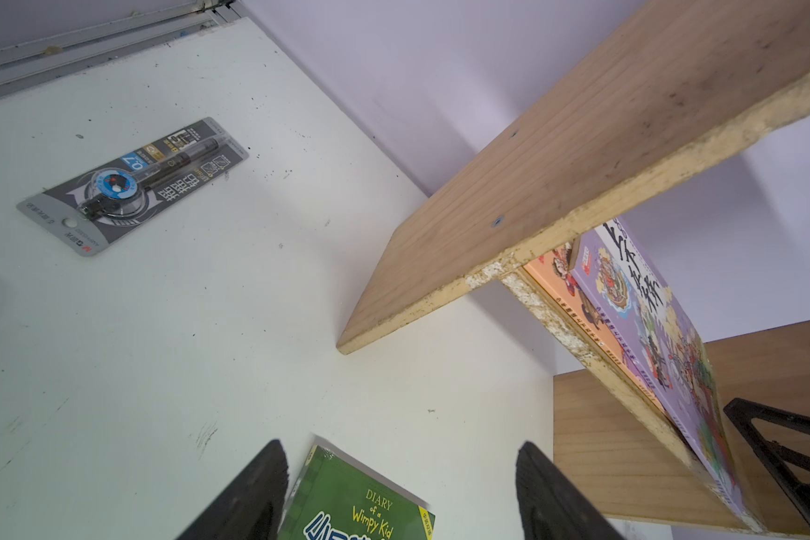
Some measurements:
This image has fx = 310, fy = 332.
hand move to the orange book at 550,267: 3.8 inches to the right, 0.0 inches up, 4.7 inches forward
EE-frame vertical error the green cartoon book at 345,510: 8.1 inches down
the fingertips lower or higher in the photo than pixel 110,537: higher
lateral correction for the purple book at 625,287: right
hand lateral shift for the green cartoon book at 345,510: 1.9 inches to the left
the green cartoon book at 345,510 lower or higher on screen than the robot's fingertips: lower
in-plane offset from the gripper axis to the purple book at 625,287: 7.6 inches to the right, 1.6 inches down
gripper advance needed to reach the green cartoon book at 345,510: 3.7 inches
